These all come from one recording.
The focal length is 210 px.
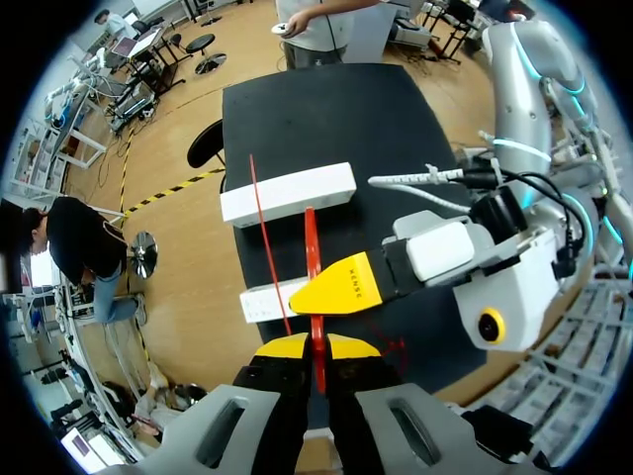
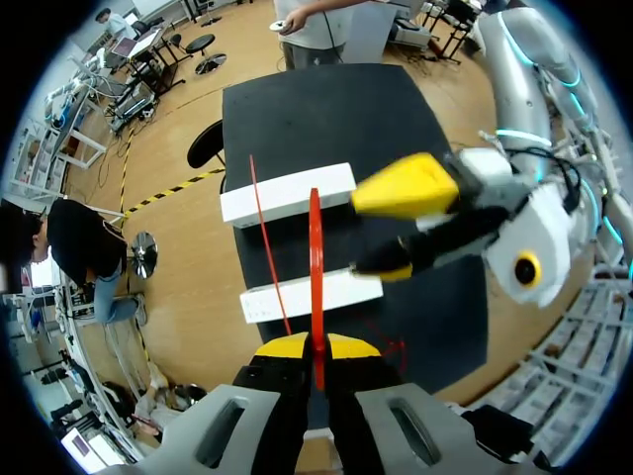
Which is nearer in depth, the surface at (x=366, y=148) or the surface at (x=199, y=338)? the surface at (x=366, y=148)
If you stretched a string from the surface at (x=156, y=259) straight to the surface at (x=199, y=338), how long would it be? 68.6 centimeters
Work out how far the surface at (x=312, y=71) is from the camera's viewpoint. 54.9 centimeters
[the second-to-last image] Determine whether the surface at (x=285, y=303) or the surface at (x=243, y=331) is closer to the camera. the surface at (x=285, y=303)
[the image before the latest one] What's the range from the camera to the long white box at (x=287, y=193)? 40.3 centimeters
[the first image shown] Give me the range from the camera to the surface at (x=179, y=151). 130.9 centimeters
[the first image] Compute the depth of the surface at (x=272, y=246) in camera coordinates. 50.7 centimeters
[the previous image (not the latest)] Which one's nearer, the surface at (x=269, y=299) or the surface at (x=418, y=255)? the surface at (x=418, y=255)
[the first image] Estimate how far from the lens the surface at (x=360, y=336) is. 50.0 centimeters
